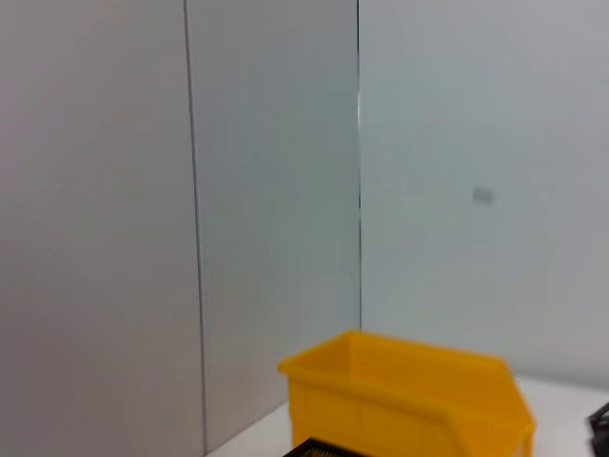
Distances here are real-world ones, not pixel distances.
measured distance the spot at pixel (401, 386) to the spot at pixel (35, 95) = 18 in.
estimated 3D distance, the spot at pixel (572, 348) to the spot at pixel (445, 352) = 14 in.
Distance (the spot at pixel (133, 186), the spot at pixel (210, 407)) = 11 in.
